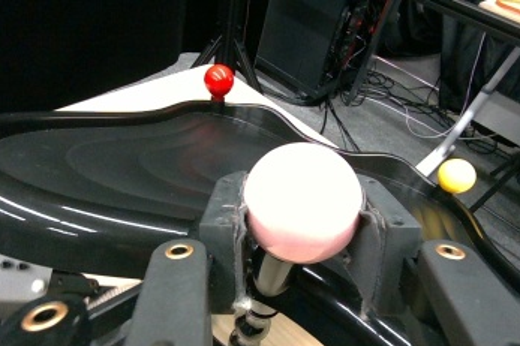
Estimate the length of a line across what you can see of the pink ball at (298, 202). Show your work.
Physical size ≈ 3.0 cm
Opposite edges: (245, 202), (361, 202)
Apparent size = 361 - 245 = 116 px
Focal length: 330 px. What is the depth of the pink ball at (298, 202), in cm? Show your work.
Depth = focal length * physical size / apparent size = 330 * 3.0 / 116 = 8.5 cm
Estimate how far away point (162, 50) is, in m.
1.47
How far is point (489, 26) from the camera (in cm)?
89.9
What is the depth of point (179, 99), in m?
0.53
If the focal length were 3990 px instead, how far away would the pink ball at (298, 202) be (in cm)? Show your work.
Depth = focal length * physical size / apparent size = 3990 * 3.0 / 116 = 103.2 cm
